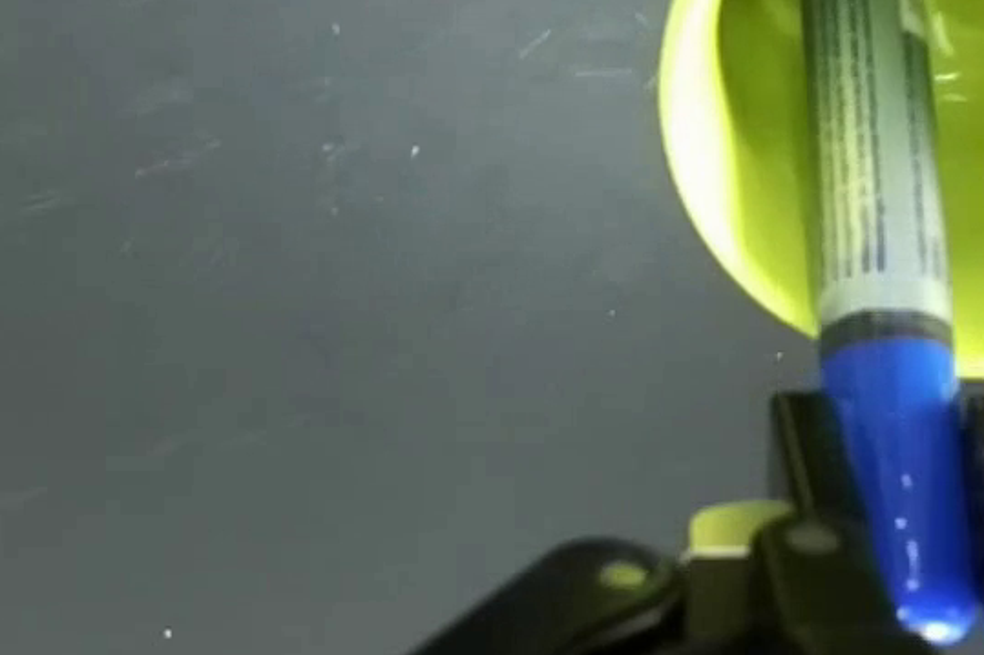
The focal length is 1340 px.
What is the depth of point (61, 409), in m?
0.34
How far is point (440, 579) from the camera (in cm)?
36.5
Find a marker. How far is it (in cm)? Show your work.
Pixel: (877, 88)
Edge pixels: (819, 242), (945, 231)
Size in pixels = √((945 − 819)² + (242 − 231)²) = 126 px
True size ≈ 1.7 cm
Distance from the camera = focal length × true size / size in pixels = 1340 × 1.7 / 126 = 18.1 cm
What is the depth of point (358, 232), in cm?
29.9
